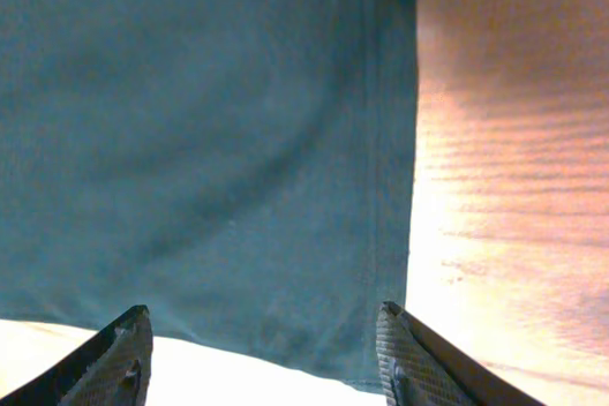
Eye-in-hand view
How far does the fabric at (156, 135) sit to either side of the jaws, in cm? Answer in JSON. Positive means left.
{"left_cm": 5.6}
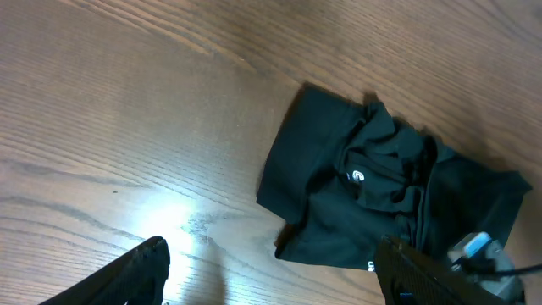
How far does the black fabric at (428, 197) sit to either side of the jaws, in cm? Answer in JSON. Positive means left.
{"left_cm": -21.9}
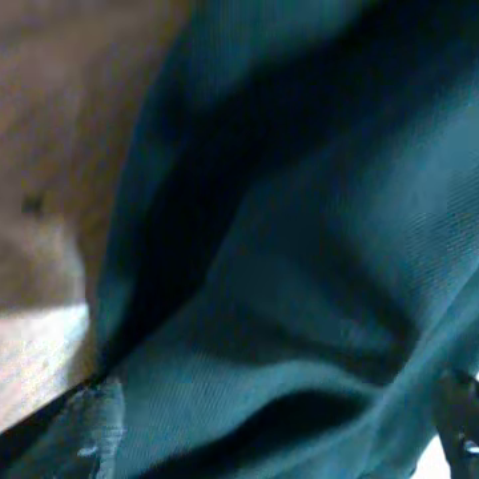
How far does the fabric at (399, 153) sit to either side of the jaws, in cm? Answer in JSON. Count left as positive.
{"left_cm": -2.7}
